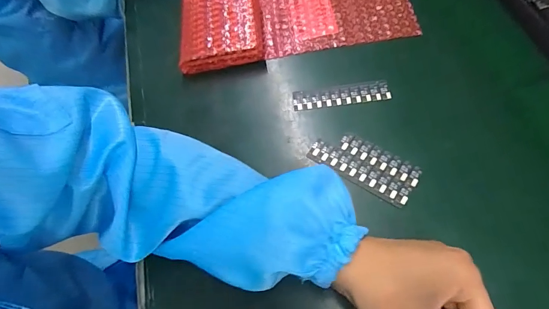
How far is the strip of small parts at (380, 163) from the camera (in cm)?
33.0
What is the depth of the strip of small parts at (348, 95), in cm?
36.6
